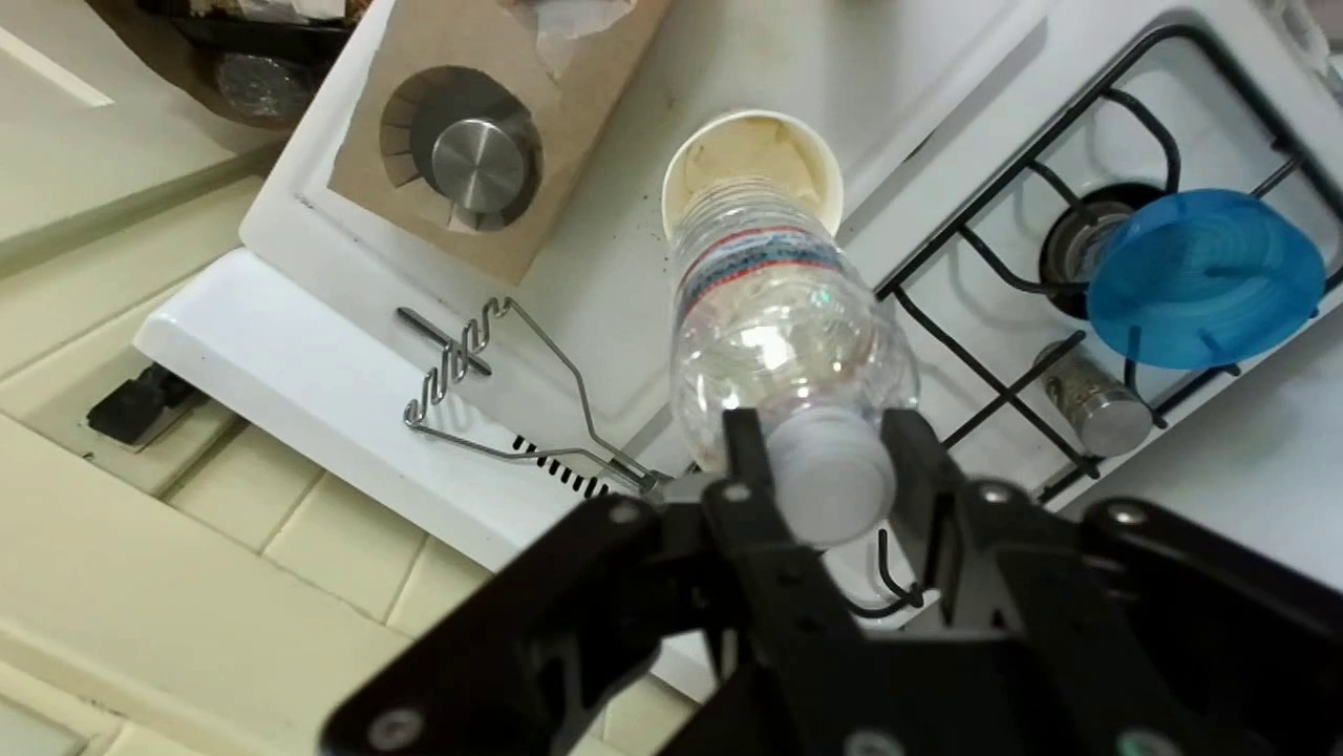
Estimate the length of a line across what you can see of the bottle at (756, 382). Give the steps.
Physical size ≈ 6.4 cm
Edge pixels: (685, 438), (872, 293)
Size in pixels = √((872 - 685)² + (438 - 293)²) = 237 px
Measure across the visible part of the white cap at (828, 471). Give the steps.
Physical size ≈ 2.8 cm
Edge pixels: (799, 413), (860, 534)
Size in pixels = √((860 - 799)² + (534 - 413)²) = 136 px
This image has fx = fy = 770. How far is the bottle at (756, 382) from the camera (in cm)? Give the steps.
Distance from the camera = focal length × physical size / size in pixels = 770 × 6.4 / 237 = 20.8 cm
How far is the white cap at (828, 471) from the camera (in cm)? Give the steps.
Distance from the camera = focal length × physical size / size in pixels = 770 × 2.8 / 136 = 15.9 cm
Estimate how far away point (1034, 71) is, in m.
0.476
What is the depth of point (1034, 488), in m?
0.625
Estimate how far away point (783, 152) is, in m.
0.383
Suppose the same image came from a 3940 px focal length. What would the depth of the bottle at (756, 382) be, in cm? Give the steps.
Distance from the camera = focal length × physical size / size in pixels = 3940 × 6.4 / 237 = 106.4 cm
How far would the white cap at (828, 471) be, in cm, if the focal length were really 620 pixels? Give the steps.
Distance from the camera = focal length × physical size / size in pixels = 620 × 2.8 / 136 = 12.8 cm
